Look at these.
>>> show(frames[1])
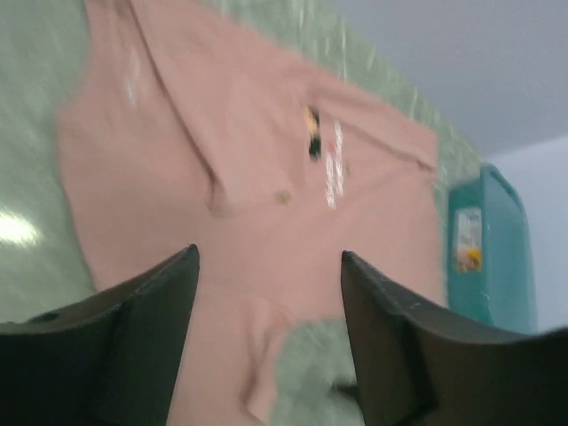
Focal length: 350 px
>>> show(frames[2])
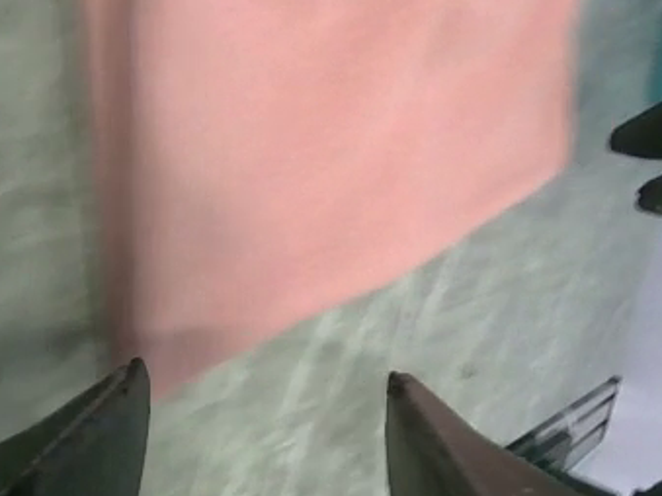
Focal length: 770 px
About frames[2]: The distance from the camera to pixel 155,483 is 8.6 inches.
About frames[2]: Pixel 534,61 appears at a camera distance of 12.6 inches.
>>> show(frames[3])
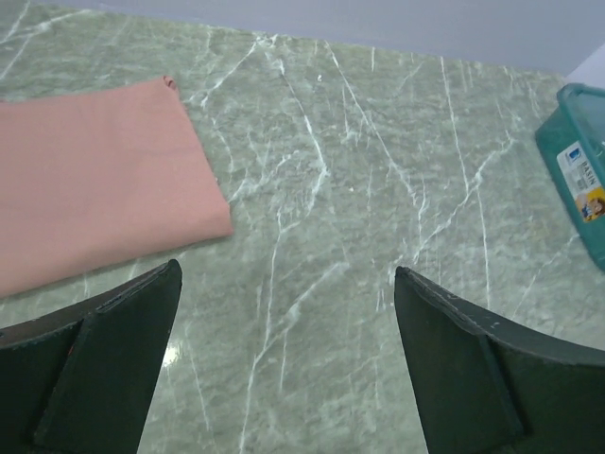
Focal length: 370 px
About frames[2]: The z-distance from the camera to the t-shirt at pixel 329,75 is 8.7 inches.
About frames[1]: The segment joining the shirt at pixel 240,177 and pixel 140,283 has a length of 12.2 inches.
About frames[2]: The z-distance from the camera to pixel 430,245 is 11.4 inches.
